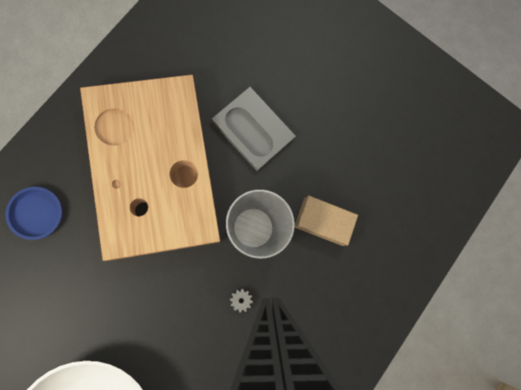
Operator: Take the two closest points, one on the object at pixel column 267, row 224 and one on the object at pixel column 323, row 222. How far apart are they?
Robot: 0.020 metres
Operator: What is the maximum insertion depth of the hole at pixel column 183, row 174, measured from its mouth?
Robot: 0.028 metres
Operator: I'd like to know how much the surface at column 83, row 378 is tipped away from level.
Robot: 37°
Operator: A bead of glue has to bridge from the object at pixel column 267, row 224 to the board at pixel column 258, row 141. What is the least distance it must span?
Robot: 0.041 metres
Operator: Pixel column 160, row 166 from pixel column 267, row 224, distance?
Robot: 0.139 metres
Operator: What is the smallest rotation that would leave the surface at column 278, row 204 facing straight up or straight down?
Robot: 82°
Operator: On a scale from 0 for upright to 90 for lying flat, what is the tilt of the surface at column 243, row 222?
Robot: 90°
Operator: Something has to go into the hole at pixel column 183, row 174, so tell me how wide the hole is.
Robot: 0.031 metres
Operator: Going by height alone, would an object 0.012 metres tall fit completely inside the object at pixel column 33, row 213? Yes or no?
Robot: No
